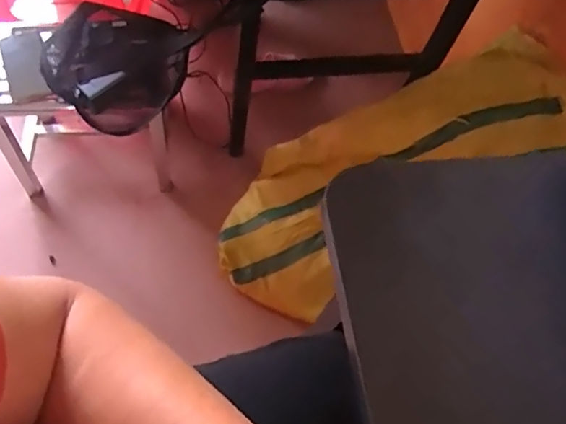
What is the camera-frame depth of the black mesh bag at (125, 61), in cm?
93.9
